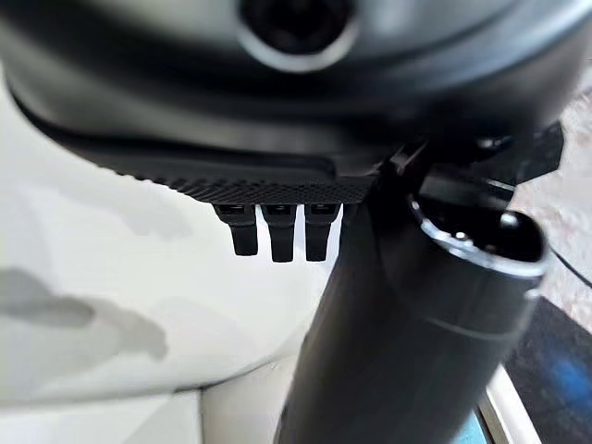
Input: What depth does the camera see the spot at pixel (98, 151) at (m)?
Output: 0.060 m.
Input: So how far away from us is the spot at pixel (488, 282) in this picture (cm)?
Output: 6.0 cm.
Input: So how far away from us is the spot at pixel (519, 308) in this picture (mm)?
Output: 64 mm.
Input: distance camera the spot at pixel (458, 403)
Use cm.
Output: 7.7 cm.
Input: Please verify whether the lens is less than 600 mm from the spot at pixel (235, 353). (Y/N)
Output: Y.
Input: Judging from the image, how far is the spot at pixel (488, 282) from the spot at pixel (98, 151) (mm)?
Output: 88 mm.
